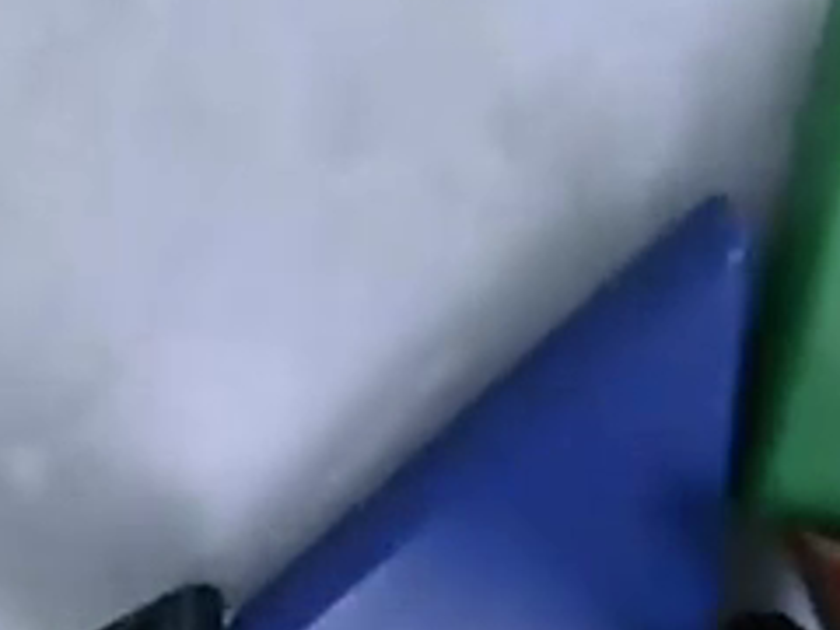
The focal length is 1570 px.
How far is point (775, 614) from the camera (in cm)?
11.0
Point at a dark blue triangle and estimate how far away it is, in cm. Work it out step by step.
Position in the image: (498, 614)
Opposite edges: (288, 568), (711, 619)
Apparent size = √((711 - 288)² + (619 - 568)²) = 426 px
Real size ≈ 2.9 cm
Distance from the camera = focal length × real size / apparent size = 1570 × 2.9 / 426 = 10.7 cm
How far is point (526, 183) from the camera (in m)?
0.103
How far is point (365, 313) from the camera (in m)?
0.107
